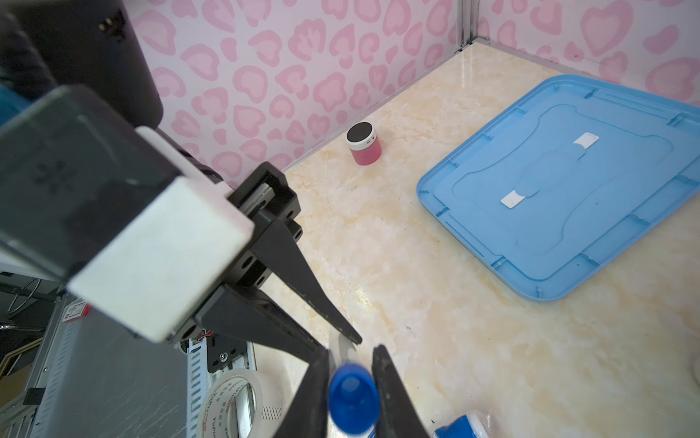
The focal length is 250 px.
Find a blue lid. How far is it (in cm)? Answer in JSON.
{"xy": [562, 181], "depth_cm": 34.6}
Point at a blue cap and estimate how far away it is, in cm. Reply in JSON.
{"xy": [353, 396], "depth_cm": 7.3}
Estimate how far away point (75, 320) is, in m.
0.613
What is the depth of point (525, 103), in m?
0.435
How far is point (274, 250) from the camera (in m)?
0.126
